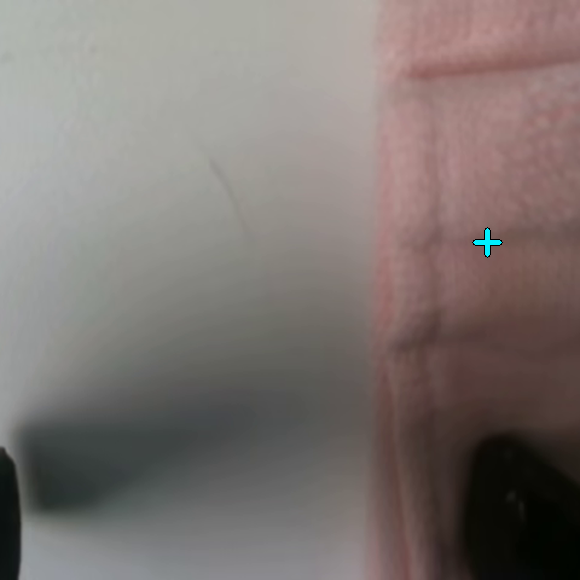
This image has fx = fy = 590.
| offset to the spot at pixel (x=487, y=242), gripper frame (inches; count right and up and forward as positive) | (1.7, 1.8, 0.1) |
